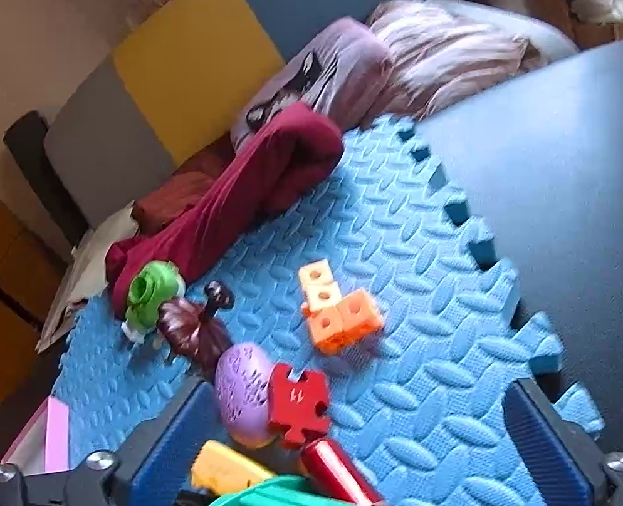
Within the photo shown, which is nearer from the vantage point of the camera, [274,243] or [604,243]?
[604,243]

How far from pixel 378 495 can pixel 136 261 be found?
0.364m

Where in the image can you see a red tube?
[353,497]

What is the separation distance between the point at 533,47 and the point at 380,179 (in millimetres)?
316

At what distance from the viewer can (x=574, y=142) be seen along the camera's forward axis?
24.2 cm

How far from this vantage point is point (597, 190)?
202 mm

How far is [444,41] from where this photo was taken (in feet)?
1.512

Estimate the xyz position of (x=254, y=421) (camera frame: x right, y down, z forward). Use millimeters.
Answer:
(-33, 90, 193)

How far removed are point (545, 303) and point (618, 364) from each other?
0.054 metres

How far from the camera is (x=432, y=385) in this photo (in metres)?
0.181

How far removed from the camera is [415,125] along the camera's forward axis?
0.374 m

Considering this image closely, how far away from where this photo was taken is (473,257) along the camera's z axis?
0.222m

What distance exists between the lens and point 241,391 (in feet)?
0.682

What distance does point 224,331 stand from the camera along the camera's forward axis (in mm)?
273

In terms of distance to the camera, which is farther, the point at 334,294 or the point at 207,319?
the point at 207,319

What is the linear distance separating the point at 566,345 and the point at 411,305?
0.095m

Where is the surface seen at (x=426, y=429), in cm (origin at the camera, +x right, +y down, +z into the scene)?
(5.4, 8.6, 16.7)

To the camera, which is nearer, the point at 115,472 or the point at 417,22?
the point at 115,472
